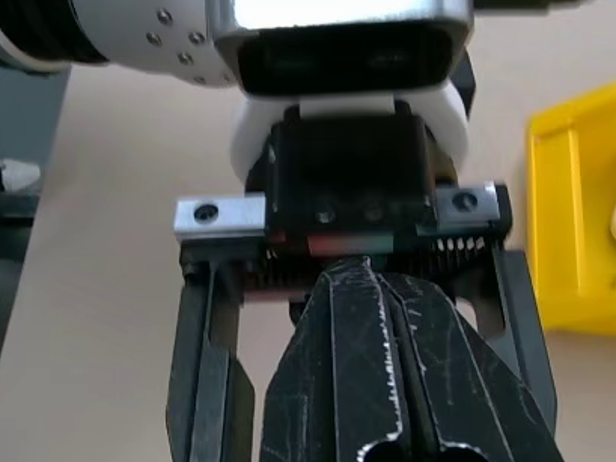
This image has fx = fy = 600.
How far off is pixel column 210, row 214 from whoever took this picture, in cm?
About 13.6 centimetres.
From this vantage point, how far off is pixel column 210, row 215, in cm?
Maybe 13.5 centimetres.
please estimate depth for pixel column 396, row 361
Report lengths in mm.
66 millimetres from the camera.
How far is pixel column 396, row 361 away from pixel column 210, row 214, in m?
Around 0.079 metres.
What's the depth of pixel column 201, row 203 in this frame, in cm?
Around 13.5 centimetres.
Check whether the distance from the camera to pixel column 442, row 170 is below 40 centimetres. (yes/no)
Yes.
